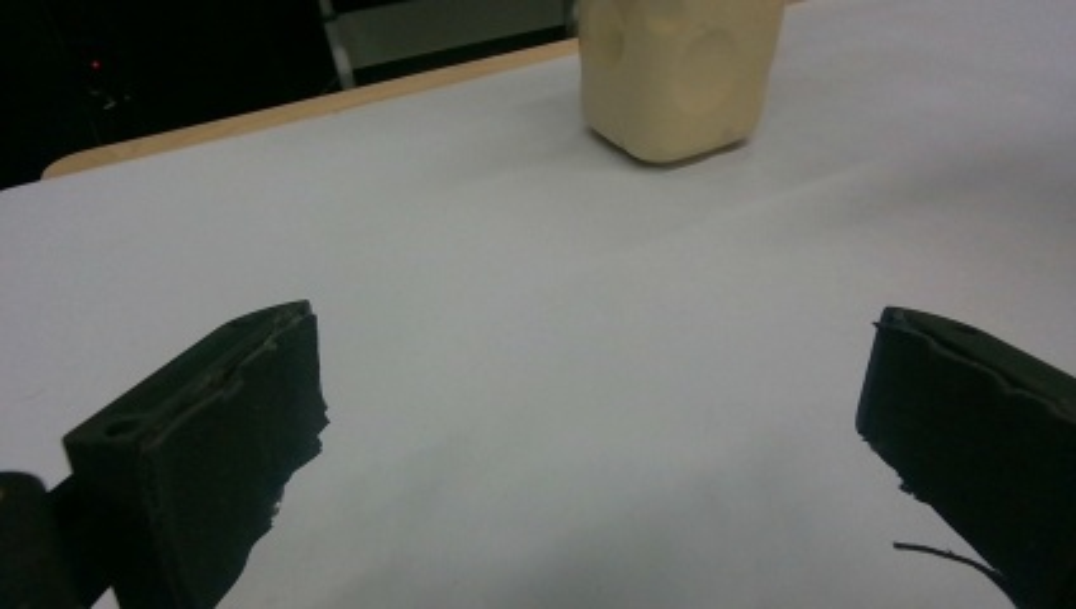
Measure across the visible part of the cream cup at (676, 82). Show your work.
Physical size ≈ 9.6 cm
Opposite edges: (582, 82), (767, 82)
Size in pixels = 767 - 582 = 185 px
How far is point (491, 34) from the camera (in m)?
1.738
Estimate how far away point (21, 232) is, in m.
0.290
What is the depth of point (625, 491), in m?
0.159
